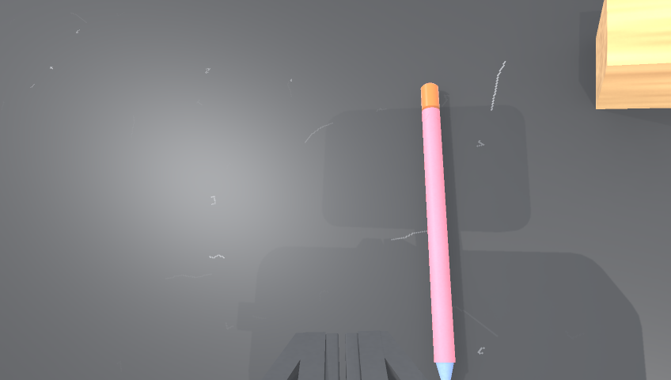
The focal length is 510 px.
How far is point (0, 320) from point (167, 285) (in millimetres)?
96

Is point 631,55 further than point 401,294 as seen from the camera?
No

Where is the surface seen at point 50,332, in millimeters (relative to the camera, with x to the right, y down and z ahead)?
(-133, 66, 238)

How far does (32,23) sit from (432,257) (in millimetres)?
292

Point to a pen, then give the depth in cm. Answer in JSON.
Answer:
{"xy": [437, 233], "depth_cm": 18.5}

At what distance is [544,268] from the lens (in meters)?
0.176

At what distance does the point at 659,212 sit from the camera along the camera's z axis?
6.69 inches

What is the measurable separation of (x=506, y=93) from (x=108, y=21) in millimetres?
228

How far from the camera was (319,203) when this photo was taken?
21.3 centimetres

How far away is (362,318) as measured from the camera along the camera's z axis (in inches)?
7.54

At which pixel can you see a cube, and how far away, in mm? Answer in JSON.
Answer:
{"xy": [634, 55], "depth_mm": 159}

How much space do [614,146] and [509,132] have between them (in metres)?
0.036

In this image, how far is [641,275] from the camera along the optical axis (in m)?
0.166

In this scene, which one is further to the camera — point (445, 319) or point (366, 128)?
point (366, 128)

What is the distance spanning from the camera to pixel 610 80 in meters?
0.168

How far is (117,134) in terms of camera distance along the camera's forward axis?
26.4 centimetres

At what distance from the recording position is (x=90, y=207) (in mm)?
254

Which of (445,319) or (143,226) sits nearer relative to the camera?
(445,319)

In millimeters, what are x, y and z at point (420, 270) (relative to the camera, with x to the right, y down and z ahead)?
(32, 30, 190)
